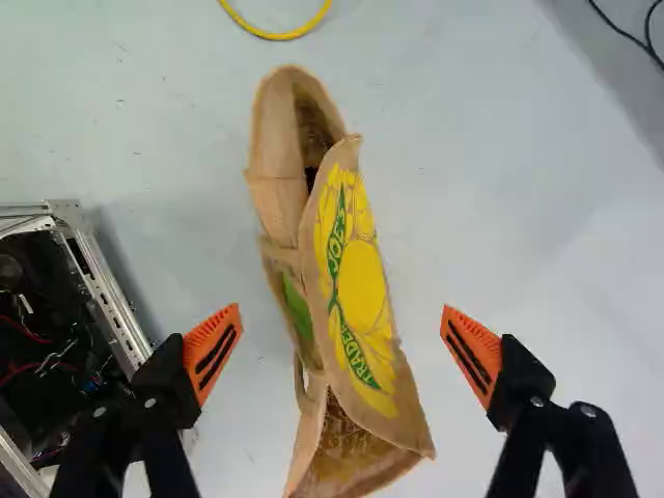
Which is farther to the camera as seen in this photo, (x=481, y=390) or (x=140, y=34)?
(x=140, y=34)

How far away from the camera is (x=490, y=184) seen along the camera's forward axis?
21.00 inches

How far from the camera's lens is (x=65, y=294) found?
0.420 meters

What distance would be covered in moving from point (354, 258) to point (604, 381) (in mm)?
834

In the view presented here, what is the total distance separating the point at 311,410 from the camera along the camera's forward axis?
288 mm

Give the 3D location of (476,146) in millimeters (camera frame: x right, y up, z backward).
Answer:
(284, 235, -515)

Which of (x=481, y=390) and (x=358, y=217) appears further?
(x=358, y=217)

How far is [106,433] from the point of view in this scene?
0.093 m

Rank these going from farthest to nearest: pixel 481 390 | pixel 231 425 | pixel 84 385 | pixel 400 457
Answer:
pixel 231 425 > pixel 84 385 > pixel 400 457 > pixel 481 390

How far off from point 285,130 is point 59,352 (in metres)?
0.546

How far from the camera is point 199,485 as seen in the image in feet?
2.163

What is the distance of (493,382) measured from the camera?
0.119 meters

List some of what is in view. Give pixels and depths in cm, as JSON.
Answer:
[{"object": "floor", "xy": [488, 176], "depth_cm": 53.0}, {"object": "bag", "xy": [362, 281], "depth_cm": 43.9}]

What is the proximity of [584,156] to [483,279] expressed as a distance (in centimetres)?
34.5

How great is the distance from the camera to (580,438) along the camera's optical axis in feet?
0.301

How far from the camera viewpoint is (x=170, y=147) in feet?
1.587

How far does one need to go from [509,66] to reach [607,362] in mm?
794

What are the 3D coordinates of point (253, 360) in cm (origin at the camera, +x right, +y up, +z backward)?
(-20.9, -24.2, -59.1)
